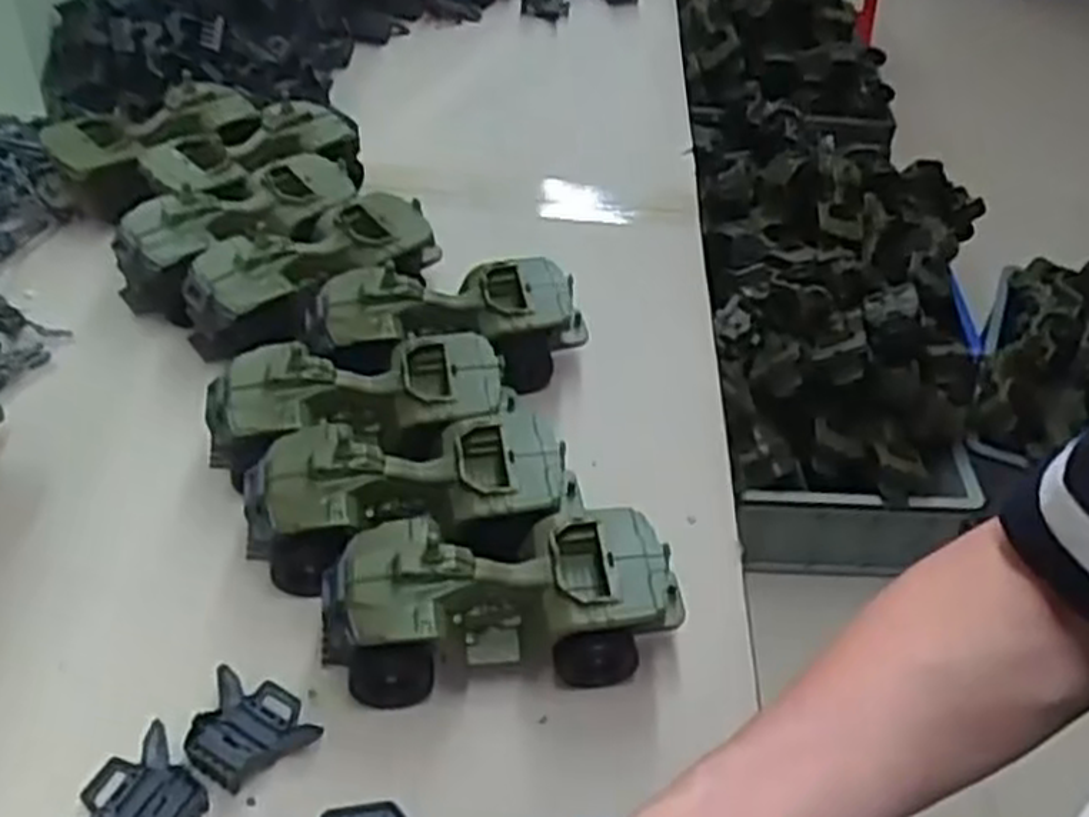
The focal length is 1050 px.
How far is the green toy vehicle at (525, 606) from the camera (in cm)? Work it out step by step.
Edge pixels: (322, 626), (680, 590)
Real size: about 20.0 cm
Size in the image = sqrt((680 - 322)^2 + (626 - 590)^2) = 360 px
Distance = focal length * real size / size in the image = 1050 * 20.0 / 360 = 58.3 cm
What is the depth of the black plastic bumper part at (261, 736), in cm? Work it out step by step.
Edge pixels: (217, 667), (321, 736)
Real size: about 6.6 cm
Size in the image = sqrt((321 - 217)^2 + (736 - 667)^2) = 125 px
Distance = focal length * real size / size in the image = 1050 * 6.6 / 125 = 55.4 cm
